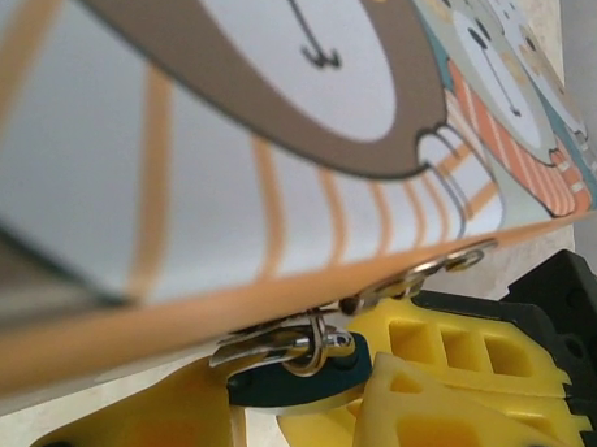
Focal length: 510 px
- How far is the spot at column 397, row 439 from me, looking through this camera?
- Approx. 6.8 cm
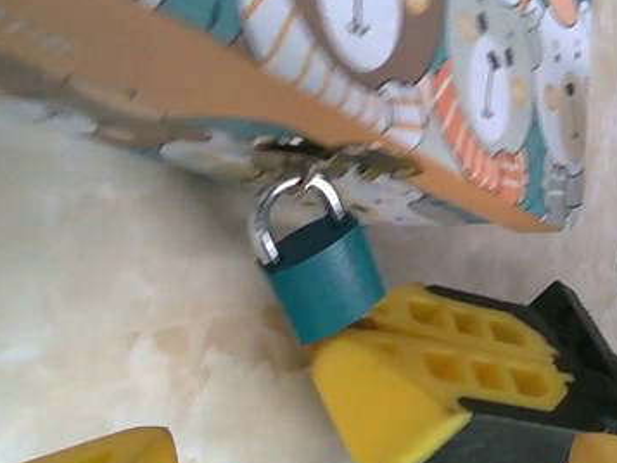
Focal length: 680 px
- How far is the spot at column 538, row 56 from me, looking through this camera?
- Approx. 16.5 cm
